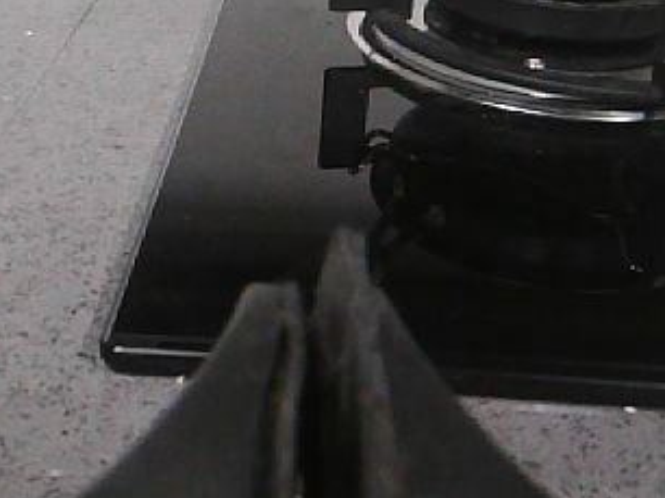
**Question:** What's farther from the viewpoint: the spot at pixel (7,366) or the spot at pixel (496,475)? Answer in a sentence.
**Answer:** The spot at pixel (7,366) is farther.

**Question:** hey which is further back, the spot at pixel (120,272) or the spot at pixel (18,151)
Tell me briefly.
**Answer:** The spot at pixel (18,151).

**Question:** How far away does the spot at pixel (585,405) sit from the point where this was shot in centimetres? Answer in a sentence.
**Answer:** The camera is 26.1 cm from the spot at pixel (585,405).

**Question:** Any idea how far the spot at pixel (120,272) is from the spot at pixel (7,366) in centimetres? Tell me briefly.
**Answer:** Somewhere around 4.6 cm.

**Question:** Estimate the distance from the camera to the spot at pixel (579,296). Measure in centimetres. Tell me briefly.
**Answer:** 29.5 cm or so.

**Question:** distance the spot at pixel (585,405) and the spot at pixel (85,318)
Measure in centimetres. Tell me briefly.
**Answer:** About 12.6 cm.

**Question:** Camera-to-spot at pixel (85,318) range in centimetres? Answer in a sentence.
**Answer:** It's 27.8 cm away.

